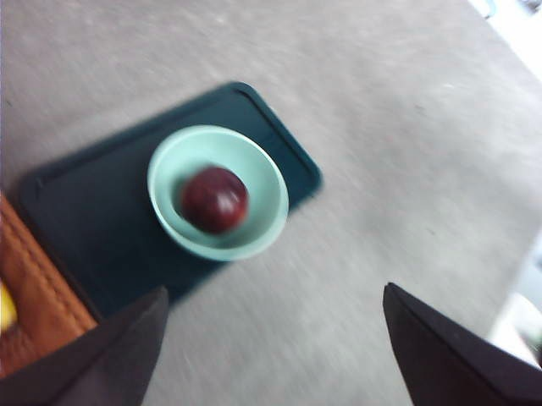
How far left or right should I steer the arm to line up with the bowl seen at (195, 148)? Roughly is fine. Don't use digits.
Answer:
Eight centimetres left
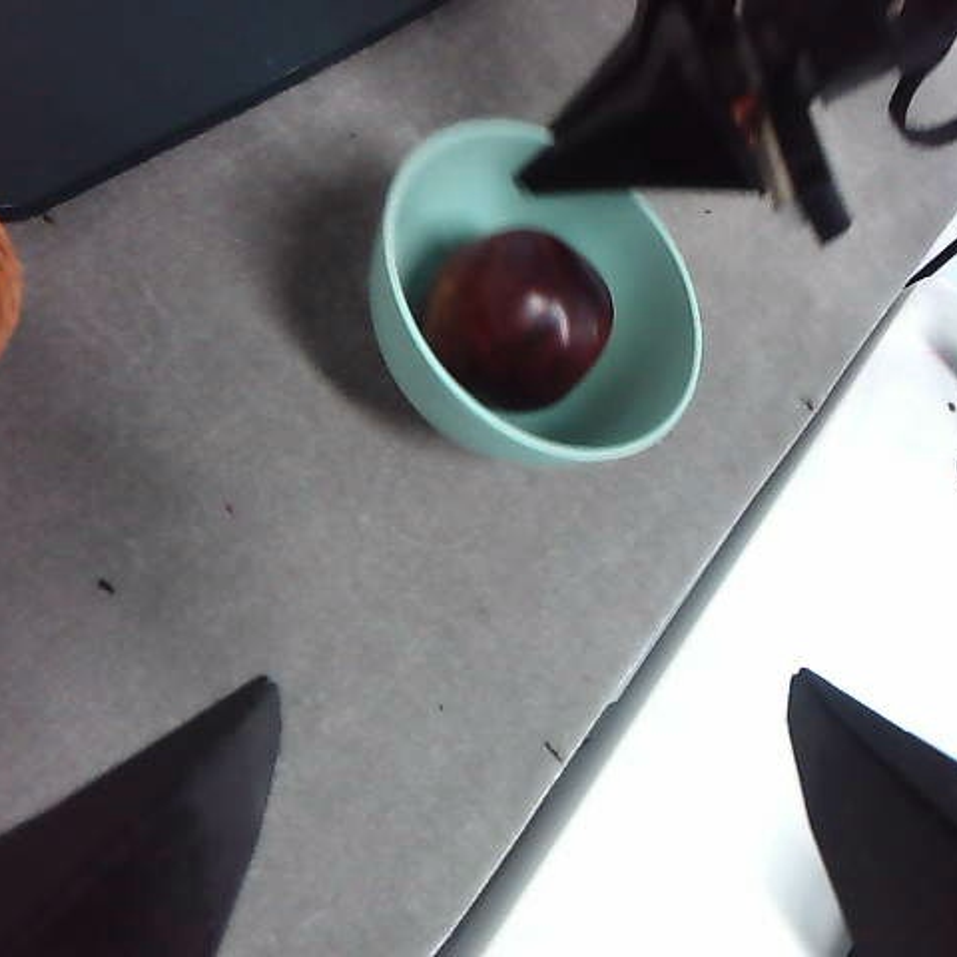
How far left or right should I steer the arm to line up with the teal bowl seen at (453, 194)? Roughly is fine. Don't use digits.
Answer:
Three centimetres left
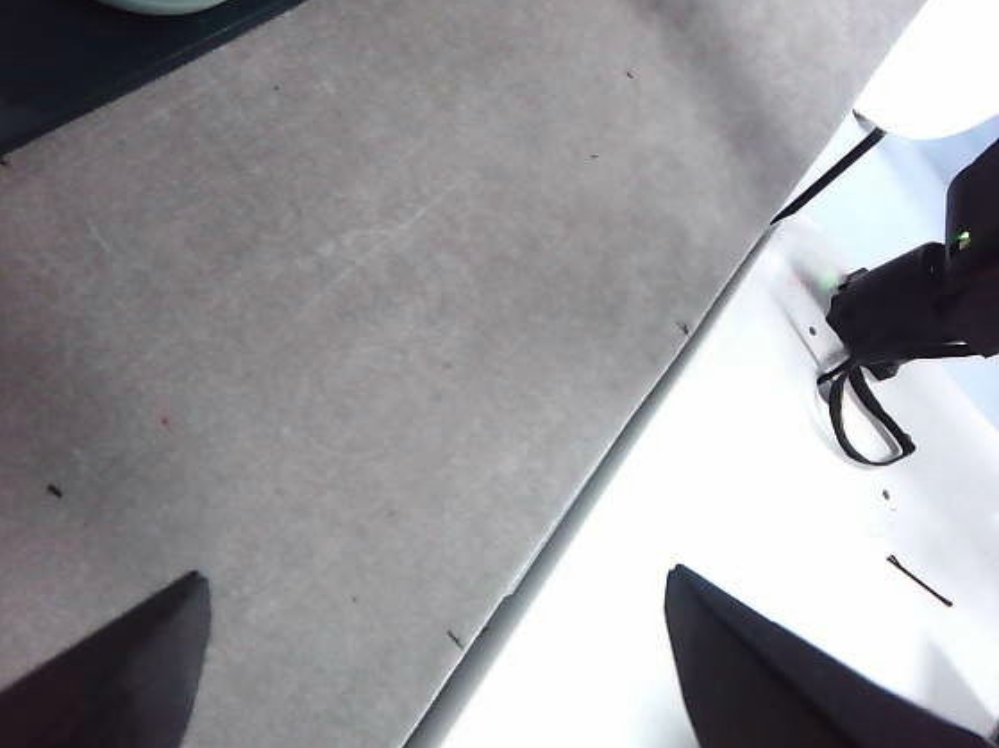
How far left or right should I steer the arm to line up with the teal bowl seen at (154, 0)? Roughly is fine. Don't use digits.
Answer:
Eleven centimetres left
